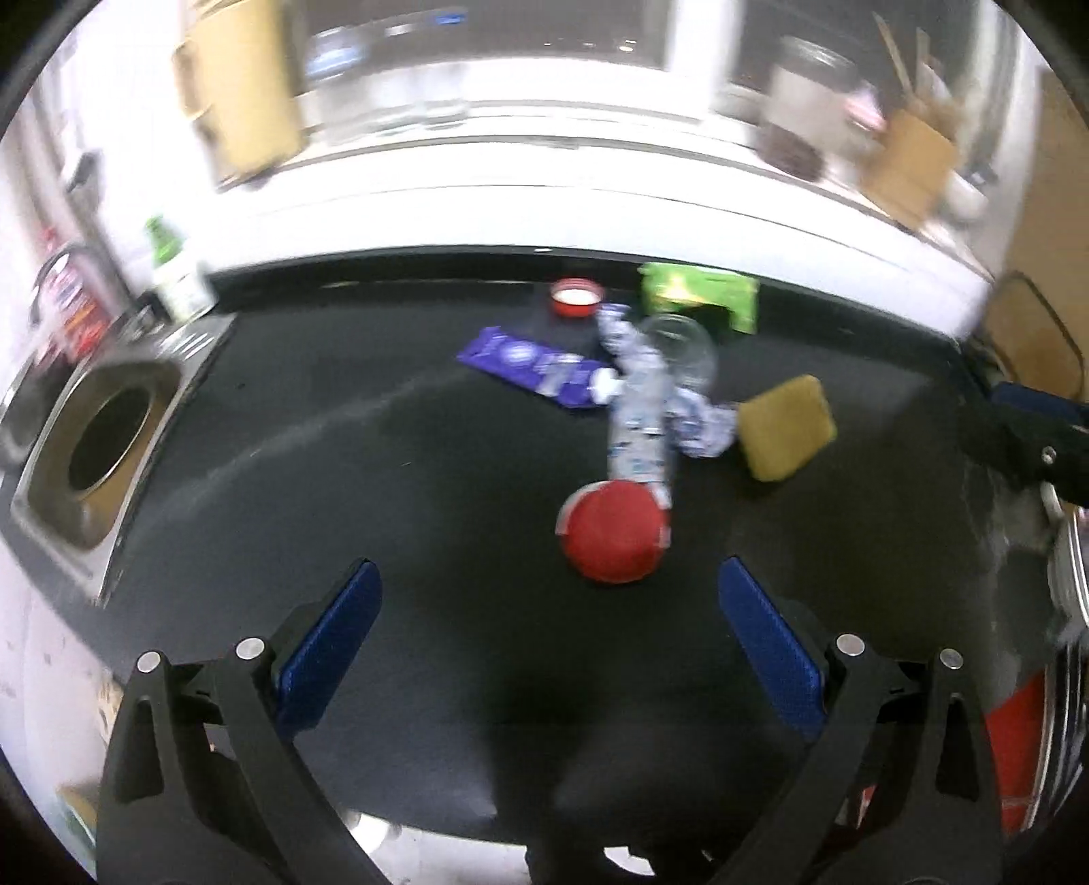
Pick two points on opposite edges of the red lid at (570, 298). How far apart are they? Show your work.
Real span: about 5.5 cm
Edge pixels: (551, 298), (603, 298)
Apparent span = 603 - 551 = 52 px
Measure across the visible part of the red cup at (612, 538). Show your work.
Real span: about 6.8 cm
Edge pixels: (612, 480), (612, 584)
Apparent span = 584 - 480 = 104 px
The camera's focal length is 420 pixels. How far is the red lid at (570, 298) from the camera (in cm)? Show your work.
Distance = focal length * real span / apparent span = 420 * 5.5 / 52 = 44.4 cm
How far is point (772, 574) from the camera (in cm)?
27.3
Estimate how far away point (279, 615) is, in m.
0.243
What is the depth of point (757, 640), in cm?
8.3
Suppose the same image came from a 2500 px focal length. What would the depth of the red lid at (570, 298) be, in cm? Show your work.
Distance = focal length * real span / apparent span = 2500 * 5.5 / 52 = 264.4 cm
